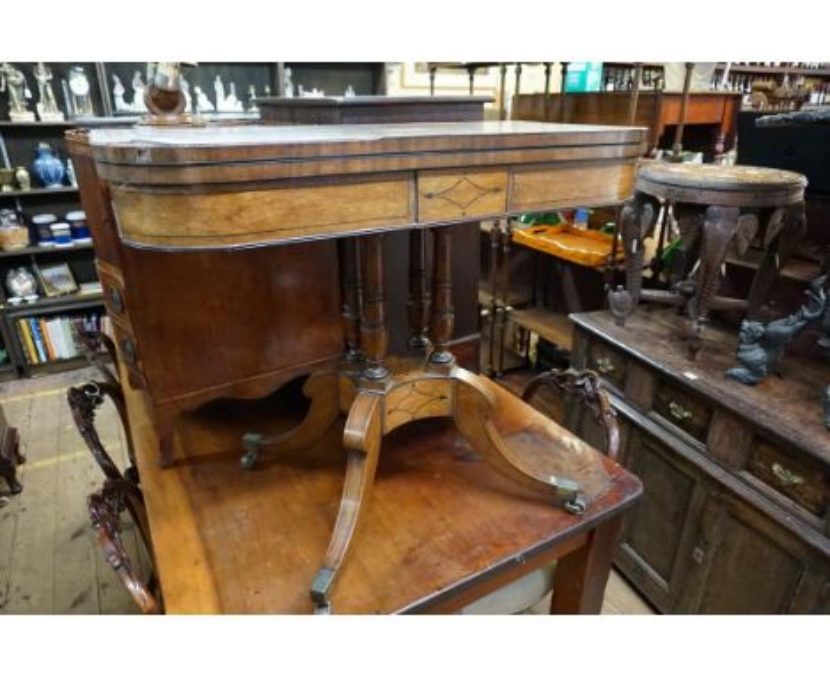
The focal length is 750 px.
(1) How far away from the viewer does the small figurine located at <46, 94> sit? Report lengths in meters.
Solution: 2.91
(2) Estimate the distance between the camera and the statue on shelf located at <774, 337>. Report lengths in meters.
Solution: 1.56
(3) Please tell me the depth of pixel <224, 286> as seen from the camera. Report lengths in meters.
Solution: 1.25
(4) Would you say pixel <291, 210> or pixel <717, 229> is farther from the camera?
Solution: pixel <717, 229>
